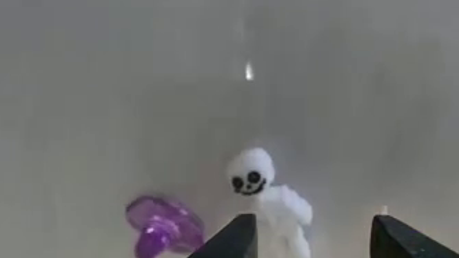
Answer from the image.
As a shutter curtain closes across the frame starting from the left, which is hidden last, the purple trinket at x=160, y=229 or the white ghost at x=273, y=200?
[A] the purple trinket
[B] the white ghost
Answer: B
If a robot correctly reported which side of the purple trinket at x=160, y=229 the white ghost at x=273, y=200 is on, what did it report, right or left?
[A] left
[B] right
Answer: B
